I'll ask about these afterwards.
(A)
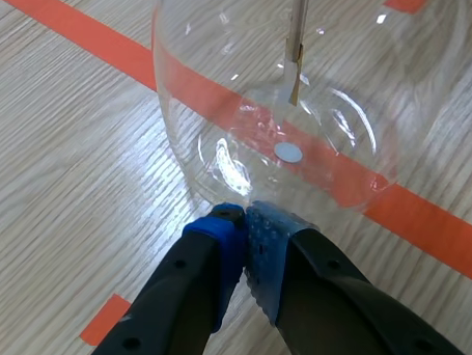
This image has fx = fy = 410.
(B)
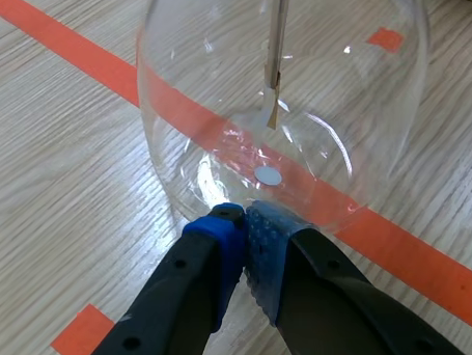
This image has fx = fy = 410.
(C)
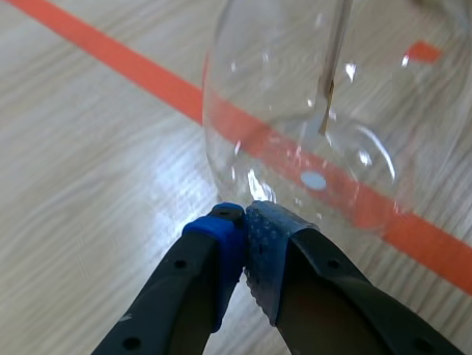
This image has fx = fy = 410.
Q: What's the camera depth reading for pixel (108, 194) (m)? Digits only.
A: 0.193
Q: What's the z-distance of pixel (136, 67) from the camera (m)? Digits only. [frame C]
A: 0.250
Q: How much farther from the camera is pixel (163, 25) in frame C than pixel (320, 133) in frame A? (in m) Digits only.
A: 0.100
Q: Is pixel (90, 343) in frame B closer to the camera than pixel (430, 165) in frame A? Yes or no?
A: Yes.
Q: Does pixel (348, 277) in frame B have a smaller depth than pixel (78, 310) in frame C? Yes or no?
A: Yes.
